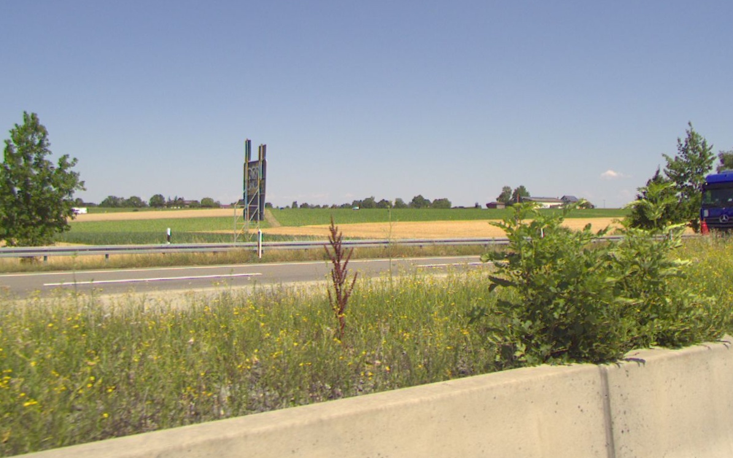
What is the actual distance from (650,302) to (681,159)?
4683 cm

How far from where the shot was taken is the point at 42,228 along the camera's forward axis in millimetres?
21295

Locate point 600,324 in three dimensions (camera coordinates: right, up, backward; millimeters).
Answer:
(1051, -412, -2855)

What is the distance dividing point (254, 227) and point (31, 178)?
8799 mm

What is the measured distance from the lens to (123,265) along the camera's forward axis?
18.7 meters

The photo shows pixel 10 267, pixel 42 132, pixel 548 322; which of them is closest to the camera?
pixel 548 322

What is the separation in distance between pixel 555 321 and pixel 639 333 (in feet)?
2.08

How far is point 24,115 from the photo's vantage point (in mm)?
22025

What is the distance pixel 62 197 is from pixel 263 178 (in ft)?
25.8

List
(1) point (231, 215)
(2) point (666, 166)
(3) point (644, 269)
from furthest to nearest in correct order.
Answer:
(2) point (666, 166) > (1) point (231, 215) > (3) point (644, 269)

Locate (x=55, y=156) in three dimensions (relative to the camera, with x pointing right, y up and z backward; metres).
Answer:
(-11.85, 2.64, -22.09)

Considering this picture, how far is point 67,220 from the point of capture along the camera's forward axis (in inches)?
899

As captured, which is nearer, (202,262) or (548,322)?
(548,322)

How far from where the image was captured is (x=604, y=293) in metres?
2.73

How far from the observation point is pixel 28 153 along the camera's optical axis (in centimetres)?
2214

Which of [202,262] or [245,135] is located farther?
[245,135]

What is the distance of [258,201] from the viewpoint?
2577 centimetres

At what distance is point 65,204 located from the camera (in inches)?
943

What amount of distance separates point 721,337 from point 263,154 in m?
23.2

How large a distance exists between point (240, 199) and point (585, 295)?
24.8 m

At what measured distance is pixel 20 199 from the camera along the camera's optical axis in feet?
70.9

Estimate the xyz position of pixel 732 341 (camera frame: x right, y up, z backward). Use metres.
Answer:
(1.93, -0.57, -3.40)

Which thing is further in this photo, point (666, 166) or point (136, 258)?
point (666, 166)
